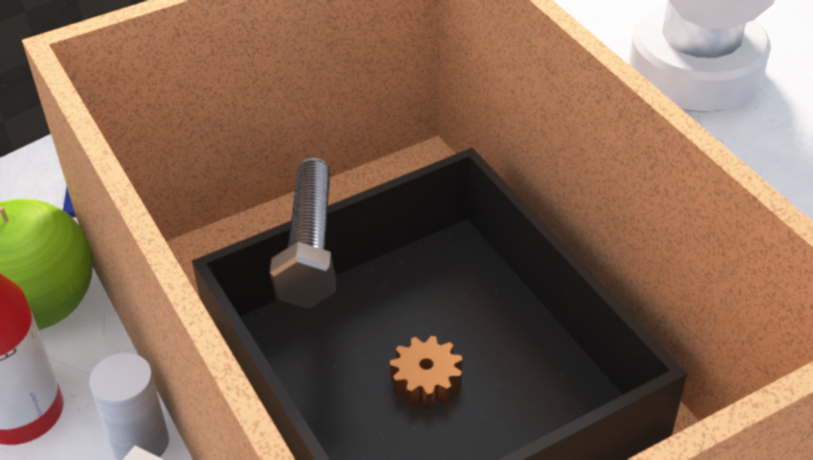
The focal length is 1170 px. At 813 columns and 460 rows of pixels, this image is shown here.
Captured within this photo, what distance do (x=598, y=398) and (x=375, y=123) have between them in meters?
0.242

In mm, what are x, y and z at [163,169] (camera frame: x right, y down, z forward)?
(-147, -37, 703)

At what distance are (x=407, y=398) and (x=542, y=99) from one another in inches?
7.25

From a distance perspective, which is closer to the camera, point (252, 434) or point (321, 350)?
point (252, 434)

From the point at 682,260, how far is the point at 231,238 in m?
0.293

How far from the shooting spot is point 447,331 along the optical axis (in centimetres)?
68.1

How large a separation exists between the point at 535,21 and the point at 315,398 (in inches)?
9.46

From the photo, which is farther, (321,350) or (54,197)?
(54,197)

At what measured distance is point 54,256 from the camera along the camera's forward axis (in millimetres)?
654

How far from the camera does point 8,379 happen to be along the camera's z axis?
60.1cm

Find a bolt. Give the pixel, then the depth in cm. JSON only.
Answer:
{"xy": [305, 252], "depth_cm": 60.2}

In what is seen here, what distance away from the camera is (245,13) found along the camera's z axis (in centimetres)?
66.2

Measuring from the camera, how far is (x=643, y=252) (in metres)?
0.623

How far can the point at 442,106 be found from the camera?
0.786 meters

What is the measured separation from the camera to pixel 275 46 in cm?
68.8

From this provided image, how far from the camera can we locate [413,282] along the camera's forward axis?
70.9 centimetres

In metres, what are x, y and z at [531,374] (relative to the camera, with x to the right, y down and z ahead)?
(0.071, 0.081, 0.658)

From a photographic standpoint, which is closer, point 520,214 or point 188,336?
point 188,336

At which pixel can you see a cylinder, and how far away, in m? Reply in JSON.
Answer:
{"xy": [128, 404], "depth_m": 0.589}
